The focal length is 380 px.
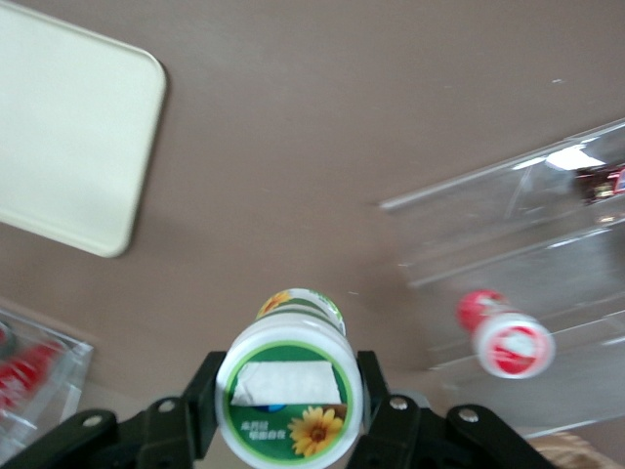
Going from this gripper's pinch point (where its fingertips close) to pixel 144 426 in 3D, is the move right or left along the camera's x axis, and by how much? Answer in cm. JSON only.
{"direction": "left", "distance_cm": 3.5}

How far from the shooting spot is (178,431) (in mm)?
94

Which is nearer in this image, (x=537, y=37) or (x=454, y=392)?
(x=537, y=37)

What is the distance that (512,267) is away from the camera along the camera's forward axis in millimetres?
470

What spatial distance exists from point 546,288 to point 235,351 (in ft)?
1.525

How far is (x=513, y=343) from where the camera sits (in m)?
0.312

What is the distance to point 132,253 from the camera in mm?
504

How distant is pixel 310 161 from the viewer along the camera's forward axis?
1.529ft

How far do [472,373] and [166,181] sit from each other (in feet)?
1.560

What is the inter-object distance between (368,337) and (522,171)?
28.3 cm

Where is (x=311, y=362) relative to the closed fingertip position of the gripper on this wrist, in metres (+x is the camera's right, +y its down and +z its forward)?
(0.008, -0.008, -0.022)

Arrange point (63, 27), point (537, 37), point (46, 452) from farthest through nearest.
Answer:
point (63, 27), point (537, 37), point (46, 452)

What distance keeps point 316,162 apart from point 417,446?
402 millimetres

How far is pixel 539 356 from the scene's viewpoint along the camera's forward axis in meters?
0.313

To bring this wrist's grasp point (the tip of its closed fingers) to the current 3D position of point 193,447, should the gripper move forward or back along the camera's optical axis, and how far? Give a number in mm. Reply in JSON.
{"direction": "back", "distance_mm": 47}

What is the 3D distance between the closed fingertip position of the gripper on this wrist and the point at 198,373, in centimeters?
4.2

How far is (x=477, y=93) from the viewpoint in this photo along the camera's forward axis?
438 millimetres

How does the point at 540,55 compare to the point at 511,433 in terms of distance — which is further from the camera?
the point at 540,55

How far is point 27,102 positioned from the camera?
0.475 m

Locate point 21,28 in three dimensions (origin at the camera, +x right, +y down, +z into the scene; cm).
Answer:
(-36.3, -25.4, 46.0)

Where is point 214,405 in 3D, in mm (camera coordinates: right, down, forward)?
(-35, 58, 128)

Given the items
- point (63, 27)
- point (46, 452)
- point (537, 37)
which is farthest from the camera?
point (63, 27)

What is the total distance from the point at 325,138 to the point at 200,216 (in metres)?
0.189

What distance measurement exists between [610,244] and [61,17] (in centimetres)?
72.7

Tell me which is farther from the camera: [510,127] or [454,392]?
[454,392]

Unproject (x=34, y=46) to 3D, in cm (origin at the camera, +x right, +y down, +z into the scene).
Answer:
(-35.0, -23.4, 46.3)

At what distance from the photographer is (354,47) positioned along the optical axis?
0.439 m
